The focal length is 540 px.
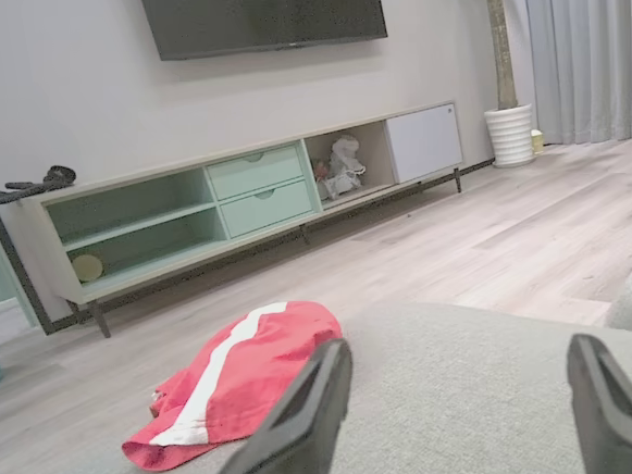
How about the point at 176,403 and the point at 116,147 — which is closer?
the point at 176,403

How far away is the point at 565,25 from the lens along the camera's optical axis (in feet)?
12.002

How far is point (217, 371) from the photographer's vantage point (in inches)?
17.79

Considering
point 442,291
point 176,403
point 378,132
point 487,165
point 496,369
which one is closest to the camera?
point 496,369

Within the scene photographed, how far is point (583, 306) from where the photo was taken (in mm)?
1236

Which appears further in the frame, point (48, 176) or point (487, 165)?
point (487, 165)

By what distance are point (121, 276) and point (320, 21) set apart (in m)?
1.522

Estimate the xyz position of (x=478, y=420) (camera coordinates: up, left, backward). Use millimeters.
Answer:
(-117, -101, -321)

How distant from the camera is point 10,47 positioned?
2.188 metres

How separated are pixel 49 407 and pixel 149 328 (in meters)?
0.481

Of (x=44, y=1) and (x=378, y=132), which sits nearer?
(x=44, y=1)

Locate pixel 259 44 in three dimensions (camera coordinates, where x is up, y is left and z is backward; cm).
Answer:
(83.4, 22.5, -259.9)

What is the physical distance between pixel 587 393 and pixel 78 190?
2082 millimetres

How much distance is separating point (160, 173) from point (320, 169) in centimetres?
88.2

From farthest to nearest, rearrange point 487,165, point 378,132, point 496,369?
point 487,165
point 378,132
point 496,369

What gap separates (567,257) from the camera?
62.60 inches

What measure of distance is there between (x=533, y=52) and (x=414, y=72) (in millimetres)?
1270

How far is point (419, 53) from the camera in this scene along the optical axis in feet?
10.705

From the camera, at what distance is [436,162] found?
2873 mm

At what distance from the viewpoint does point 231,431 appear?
40.4 centimetres

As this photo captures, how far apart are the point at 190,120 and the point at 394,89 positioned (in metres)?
1.195

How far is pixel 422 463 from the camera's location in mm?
298

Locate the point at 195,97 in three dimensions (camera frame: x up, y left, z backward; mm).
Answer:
(579, 485, -2552)
